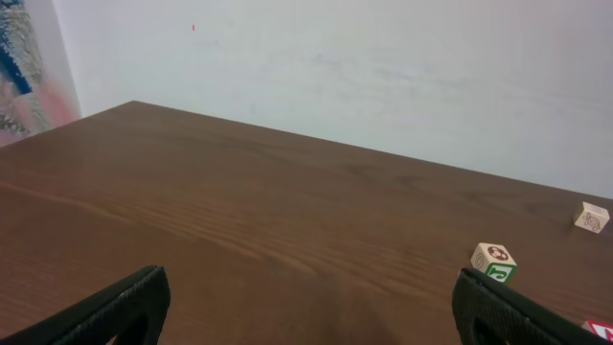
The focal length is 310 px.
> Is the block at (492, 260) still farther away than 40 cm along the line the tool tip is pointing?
No
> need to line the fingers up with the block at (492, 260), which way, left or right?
Right
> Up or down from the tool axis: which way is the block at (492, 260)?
Down
